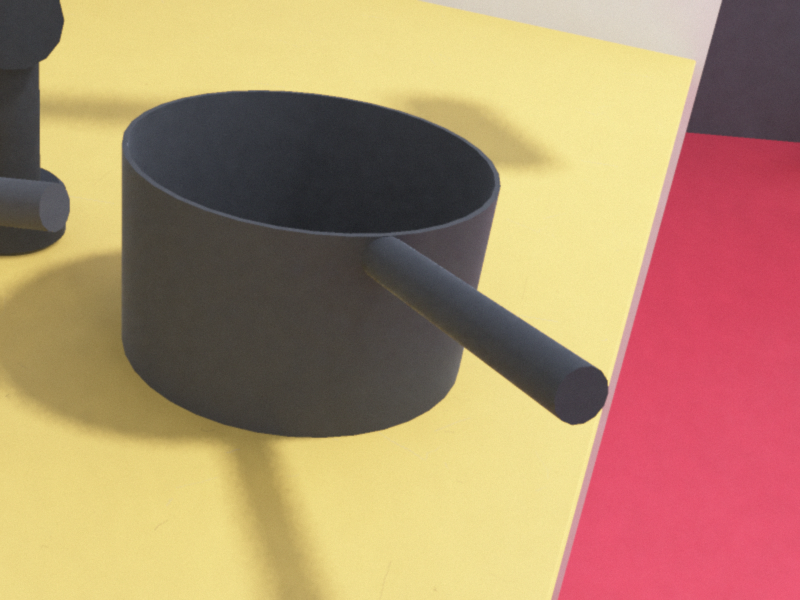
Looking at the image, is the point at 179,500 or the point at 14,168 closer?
the point at 179,500

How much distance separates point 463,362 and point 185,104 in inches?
8.59

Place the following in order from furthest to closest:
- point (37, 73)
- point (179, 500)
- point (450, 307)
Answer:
point (37, 73) > point (179, 500) > point (450, 307)

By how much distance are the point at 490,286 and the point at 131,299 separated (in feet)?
0.845

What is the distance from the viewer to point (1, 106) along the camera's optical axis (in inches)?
26.08

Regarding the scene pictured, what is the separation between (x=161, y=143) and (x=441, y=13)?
808mm

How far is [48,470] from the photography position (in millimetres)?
524

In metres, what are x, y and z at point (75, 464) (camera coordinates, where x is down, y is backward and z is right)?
(0.077, -0.530, -0.151)

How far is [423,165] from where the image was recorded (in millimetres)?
684

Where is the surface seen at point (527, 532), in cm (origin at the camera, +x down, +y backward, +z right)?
(10.9, -53.3, 6.0)

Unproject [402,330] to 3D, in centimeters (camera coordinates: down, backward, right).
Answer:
(1.5, -56.1, 0.1)

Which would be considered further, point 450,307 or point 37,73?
point 37,73

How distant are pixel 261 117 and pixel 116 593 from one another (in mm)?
324

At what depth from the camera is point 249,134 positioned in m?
0.690

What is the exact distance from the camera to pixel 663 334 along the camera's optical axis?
2600 mm

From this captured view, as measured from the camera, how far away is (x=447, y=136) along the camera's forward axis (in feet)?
2.183

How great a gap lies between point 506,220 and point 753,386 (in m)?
1.750

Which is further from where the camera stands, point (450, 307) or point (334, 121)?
point (334, 121)

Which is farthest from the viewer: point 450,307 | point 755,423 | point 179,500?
point 755,423

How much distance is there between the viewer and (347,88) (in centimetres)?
107.8

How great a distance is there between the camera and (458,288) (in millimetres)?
459

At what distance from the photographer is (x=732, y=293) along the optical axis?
284.7 centimetres

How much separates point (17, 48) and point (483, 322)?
0.358 meters
